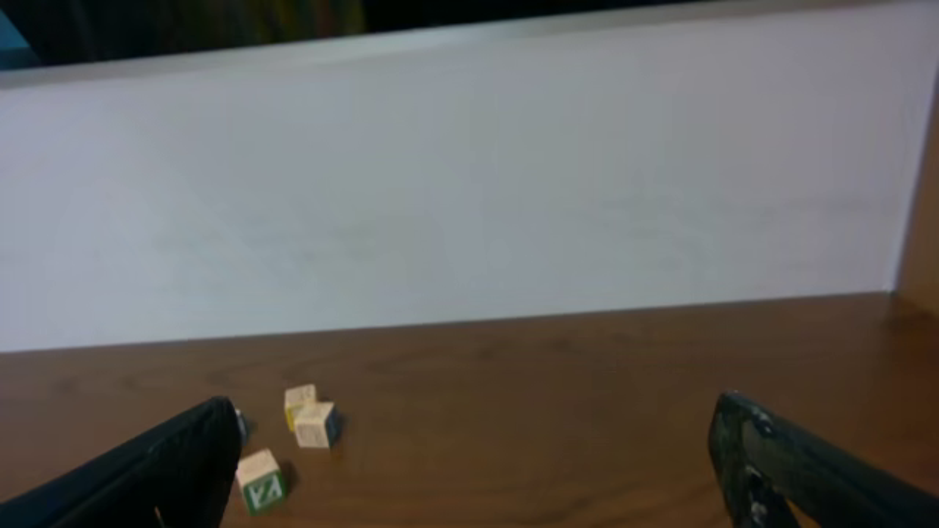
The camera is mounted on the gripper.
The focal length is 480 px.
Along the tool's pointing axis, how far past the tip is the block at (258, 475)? approximately 7.9 in
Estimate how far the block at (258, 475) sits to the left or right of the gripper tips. left 6.5 in
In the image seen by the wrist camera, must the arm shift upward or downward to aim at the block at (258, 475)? down
